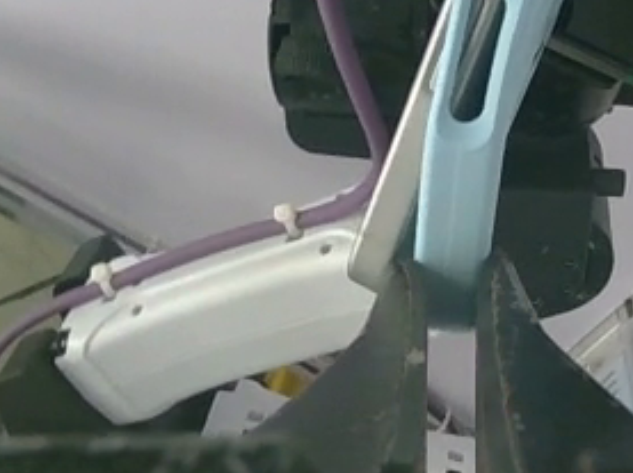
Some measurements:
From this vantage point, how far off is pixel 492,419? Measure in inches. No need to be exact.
Pixel 492,419 sits about 3 in away.
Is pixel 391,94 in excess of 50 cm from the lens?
no
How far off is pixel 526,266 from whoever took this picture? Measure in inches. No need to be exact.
The camera is 12 in from pixel 526,266.
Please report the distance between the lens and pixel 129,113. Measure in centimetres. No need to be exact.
Roughly 73 cm.
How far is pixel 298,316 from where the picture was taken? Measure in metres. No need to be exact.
It's about 0.36 m away.
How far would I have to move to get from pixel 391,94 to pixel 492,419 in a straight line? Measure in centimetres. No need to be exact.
~22 cm
